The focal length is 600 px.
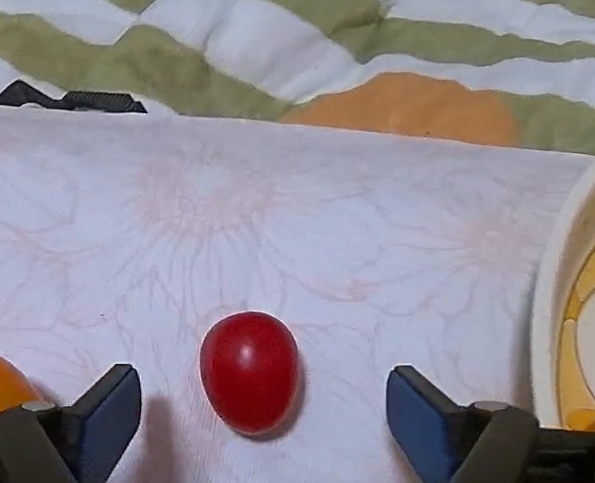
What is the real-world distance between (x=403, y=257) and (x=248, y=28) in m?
0.319

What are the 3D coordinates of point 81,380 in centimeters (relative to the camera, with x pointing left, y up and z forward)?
(6.9, -4.5, 18.3)

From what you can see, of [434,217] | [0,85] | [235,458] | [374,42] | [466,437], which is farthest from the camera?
[374,42]

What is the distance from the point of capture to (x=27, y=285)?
0.650 ft

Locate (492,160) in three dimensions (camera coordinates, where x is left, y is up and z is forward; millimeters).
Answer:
(-85, 34, 252)

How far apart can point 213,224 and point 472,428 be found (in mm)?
134

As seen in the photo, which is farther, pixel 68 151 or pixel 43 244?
pixel 68 151

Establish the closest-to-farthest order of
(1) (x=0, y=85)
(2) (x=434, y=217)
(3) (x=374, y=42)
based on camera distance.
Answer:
(2) (x=434, y=217) → (1) (x=0, y=85) → (3) (x=374, y=42)

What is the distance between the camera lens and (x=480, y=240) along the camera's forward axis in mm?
214

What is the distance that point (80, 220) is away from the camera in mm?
212

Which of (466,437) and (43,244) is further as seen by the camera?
(43,244)

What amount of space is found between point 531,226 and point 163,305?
137 mm

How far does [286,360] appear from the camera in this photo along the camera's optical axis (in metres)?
0.169

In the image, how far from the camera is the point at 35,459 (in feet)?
0.251

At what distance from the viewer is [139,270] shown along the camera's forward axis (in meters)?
0.203

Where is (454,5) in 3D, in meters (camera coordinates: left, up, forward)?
(-0.162, 0.239, 0.574)

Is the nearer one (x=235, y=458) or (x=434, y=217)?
(x=235, y=458)

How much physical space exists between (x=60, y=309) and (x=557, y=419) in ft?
0.520

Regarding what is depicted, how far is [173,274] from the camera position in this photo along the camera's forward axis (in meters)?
0.203

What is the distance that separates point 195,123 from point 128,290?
9.7cm

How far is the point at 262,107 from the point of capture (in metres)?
0.474

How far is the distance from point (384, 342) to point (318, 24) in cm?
36.5

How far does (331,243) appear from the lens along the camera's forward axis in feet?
0.694
